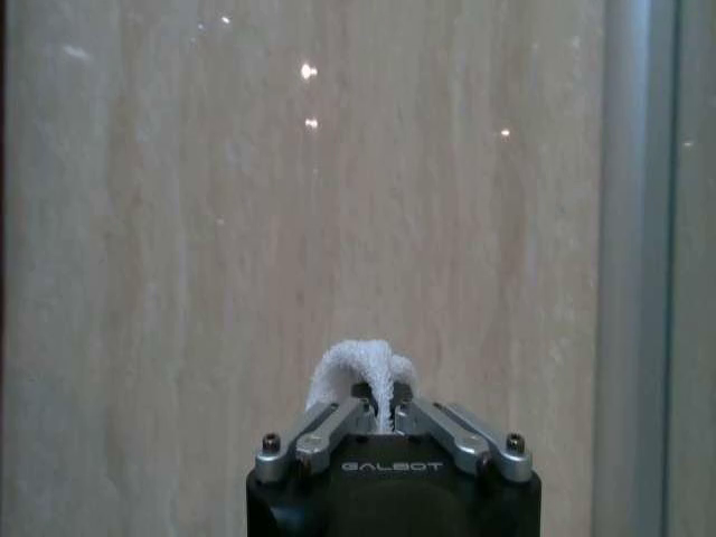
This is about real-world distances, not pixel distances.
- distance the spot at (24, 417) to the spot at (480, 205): 39.4 centimeters
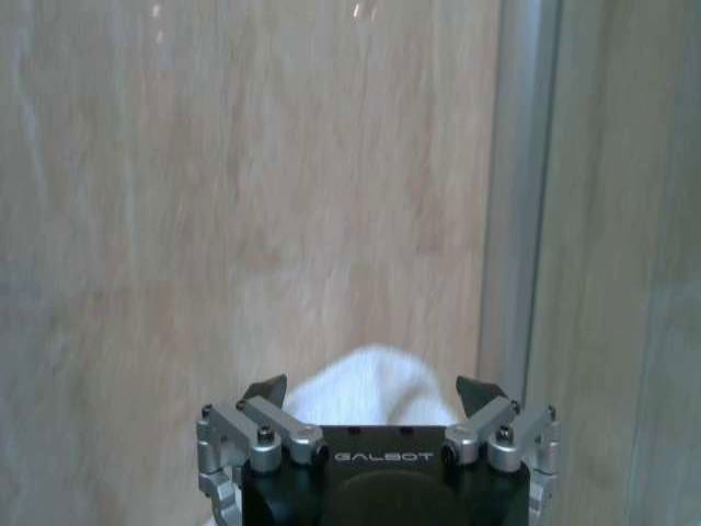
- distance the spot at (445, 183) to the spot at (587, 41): 17.1 centimeters
